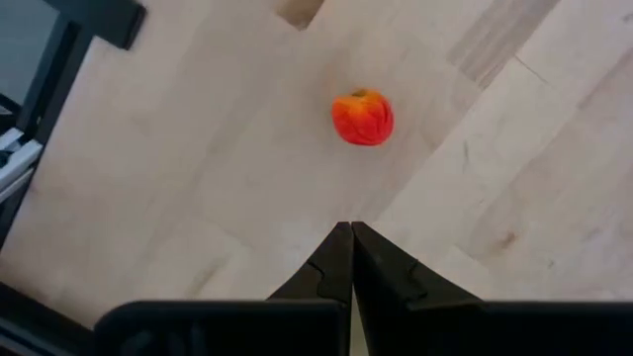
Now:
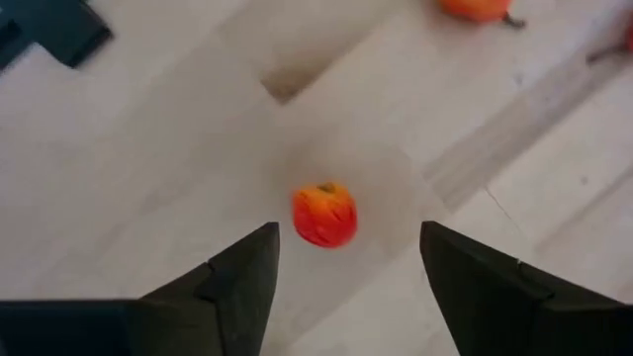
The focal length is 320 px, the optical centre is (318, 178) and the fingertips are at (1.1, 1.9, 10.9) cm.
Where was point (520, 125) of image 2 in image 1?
out of view
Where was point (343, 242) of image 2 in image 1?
[385, 138]
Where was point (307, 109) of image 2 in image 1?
[324, 27]
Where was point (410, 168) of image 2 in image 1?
[435, 57]
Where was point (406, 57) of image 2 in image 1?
out of view
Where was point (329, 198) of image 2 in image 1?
[362, 101]
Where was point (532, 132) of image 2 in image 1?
out of view
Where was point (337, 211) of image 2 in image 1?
[373, 111]
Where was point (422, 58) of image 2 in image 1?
out of view
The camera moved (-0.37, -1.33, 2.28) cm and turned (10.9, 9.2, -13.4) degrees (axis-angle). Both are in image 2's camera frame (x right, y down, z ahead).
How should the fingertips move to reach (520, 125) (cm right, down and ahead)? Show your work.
Same point in image 1: out of view, so can't triangulate
Estimated depth: about 15.8 cm
Right of the camera: about 10.1 cm
Down from the camera: about -2.7 cm
From the fingertips = (right, down, depth) - fingertips = (10.1, -2.7, 15.8) - (1.1, 1.9, 10.9) = (9.0, -4.6, 4.9) cm
Between the fingers? no
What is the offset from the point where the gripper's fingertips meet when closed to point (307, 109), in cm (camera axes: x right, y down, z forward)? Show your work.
Same point in image 1: (324, 27)
Lens distortion: small, but the shift is too small to rely on once the turn is undone
Estimated depth: about 15.2 cm
Right of the camera = (x - centre x) * depth / focal length = (307 - 318) * 15.2 / 320 = -0.5 cm
Down from the camera = (y - centre y) * depth / focal length = (109 - 178) * 15.2 / 320 = -3.3 cm
From the fingertips = (right, down, depth) - fingertips = (-0.5, -3.3, 15.2) - (1.1, 1.9, 10.9) = (-1.6, -5.2, 4.3) cm
Between the fingers? no
